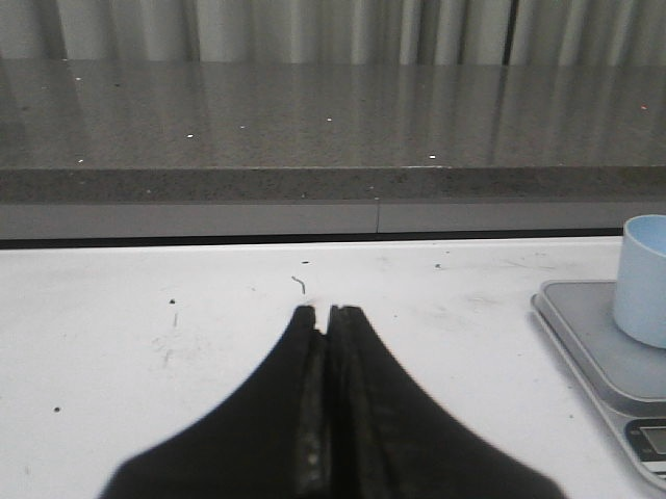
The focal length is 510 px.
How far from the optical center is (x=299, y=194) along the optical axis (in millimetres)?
579

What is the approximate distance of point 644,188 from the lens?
1.973 feet

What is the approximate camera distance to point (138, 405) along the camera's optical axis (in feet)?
1.246

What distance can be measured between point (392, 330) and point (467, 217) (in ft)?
0.695

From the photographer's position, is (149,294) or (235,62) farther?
(235,62)

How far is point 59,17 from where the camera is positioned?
100.3 cm

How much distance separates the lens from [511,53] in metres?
1.035

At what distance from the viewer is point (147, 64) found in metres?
1.027

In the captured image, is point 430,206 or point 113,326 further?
point 430,206

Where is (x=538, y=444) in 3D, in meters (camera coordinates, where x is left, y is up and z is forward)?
(-0.141, -0.150, 0.355)

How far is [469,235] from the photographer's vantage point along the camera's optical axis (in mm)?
637

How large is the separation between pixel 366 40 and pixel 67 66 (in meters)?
0.584

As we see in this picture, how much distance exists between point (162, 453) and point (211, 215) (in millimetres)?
539

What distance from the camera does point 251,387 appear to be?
0.083 metres

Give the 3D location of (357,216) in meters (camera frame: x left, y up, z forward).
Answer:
(-0.028, 0.012, 0.602)

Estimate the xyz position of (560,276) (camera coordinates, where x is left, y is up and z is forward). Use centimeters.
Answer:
(-24.4, -5.3, 55.3)

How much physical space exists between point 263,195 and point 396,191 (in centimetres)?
15.2

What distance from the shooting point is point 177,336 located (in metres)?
0.451

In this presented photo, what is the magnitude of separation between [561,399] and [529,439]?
0.053 metres

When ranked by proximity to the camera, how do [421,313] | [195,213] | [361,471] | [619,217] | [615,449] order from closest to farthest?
[361,471], [615,449], [421,313], [195,213], [619,217]

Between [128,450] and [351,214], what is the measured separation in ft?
1.121

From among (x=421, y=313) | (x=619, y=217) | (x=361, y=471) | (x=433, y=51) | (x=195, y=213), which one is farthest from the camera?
(x=433, y=51)

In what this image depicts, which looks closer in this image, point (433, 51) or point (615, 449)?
point (615, 449)
